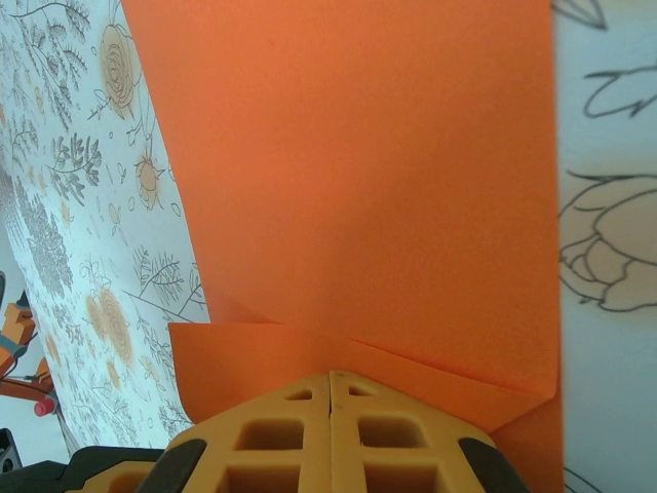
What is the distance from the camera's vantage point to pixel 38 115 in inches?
9.05

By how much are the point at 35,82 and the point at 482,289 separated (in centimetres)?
25.6

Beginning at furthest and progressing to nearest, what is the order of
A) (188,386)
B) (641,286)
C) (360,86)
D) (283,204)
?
(188,386) > (283,204) > (360,86) > (641,286)

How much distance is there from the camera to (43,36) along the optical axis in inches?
7.31

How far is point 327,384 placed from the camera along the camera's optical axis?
0.083m

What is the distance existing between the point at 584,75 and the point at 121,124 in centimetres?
14.8

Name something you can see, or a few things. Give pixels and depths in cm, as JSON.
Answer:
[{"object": "narrow folded-over strip", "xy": [236, 354], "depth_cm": 11.2}, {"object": "flower-printed counter", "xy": [92, 205], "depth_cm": 19.7}]

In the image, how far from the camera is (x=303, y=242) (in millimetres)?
88

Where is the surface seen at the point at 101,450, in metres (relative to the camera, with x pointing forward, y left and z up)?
(0.121, 0.069, -0.062)

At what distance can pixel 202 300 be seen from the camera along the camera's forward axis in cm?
13.5

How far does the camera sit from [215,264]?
0.395 feet

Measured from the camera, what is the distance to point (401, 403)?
0.076m

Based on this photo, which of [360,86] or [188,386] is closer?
[360,86]

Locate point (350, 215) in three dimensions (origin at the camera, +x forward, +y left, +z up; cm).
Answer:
(7.7, -0.4, 0.6)

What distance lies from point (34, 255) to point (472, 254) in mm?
423

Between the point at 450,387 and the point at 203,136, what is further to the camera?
the point at 203,136

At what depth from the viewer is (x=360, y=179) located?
7.3 centimetres

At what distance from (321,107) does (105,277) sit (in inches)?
7.42
